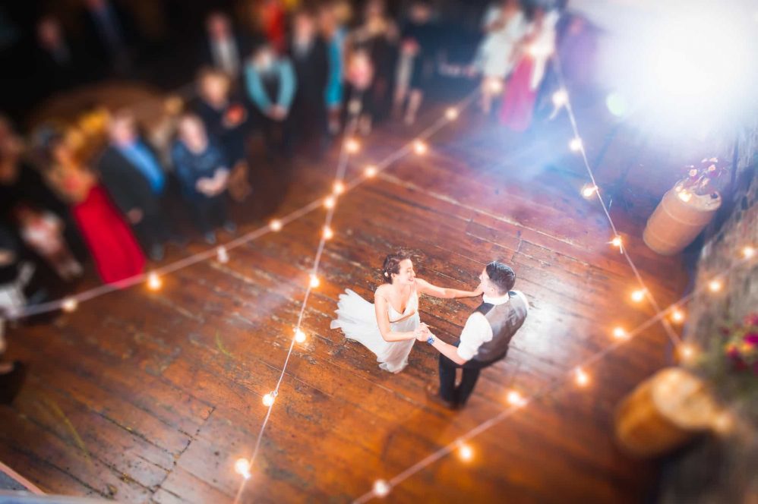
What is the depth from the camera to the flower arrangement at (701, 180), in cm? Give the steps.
Opposite edges: (676, 183), (725, 182)
True size across the view ≈ 28.2 cm
Size in pixels = √((725 - 676)² + (183 - 182)²) = 49 px
Focal length ≈ 400 px
Distance = focal length · true size / size in pixels = 400 · 28.2 / 49 = 230.2 cm
